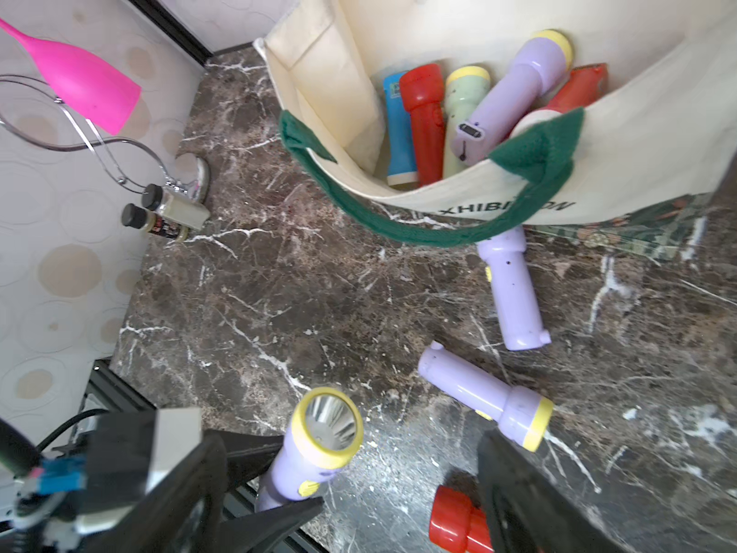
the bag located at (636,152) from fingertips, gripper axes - Right 14.1 cm, up 7.0 cm, forward 10.2 cm.
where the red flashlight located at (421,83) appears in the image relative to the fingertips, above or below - Above.
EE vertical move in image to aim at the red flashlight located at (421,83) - Up.
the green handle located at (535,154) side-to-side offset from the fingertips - Right 7.8 cm.
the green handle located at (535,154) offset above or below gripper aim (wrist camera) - Up 7.1 cm.
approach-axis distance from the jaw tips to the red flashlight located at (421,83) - 30.4 cm.
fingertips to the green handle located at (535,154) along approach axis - 7.9 cm.
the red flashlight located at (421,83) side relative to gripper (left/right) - Right.
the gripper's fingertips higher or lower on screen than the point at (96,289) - Lower.
